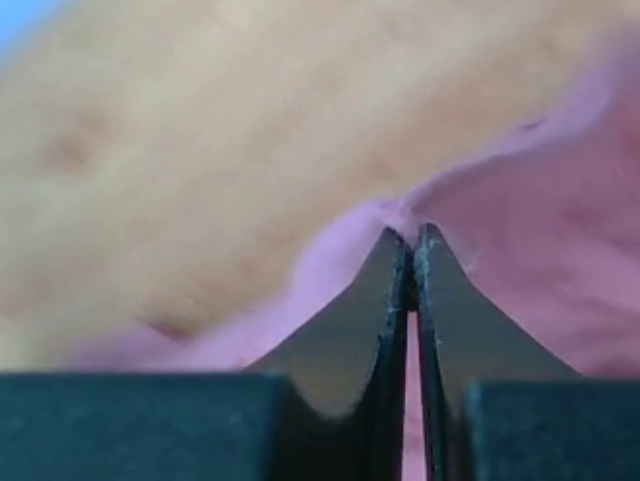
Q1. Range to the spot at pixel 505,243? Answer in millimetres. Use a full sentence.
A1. In this image, the depth of the spot at pixel 505,243 is roughly 470 millimetres.

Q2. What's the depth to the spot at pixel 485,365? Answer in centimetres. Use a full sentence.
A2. In camera coordinates, the spot at pixel 485,365 has a depth of 8.6 centimetres.

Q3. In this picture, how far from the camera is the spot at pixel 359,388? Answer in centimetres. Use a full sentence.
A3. Relative to the camera, the spot at pixel 359,388 sits at a depth of 7.9 centimetres.

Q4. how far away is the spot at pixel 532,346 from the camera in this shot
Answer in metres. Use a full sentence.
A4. From where the picture was taken, the spot at pixel 532,346 is about 0.091 metres away.

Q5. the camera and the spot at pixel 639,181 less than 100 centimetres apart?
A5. yes

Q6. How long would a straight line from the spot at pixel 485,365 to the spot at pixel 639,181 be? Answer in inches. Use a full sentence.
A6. The direct distance between the spot at pixel 485,365 and the spot at pixel 639,181 works out to 15.4 inches.

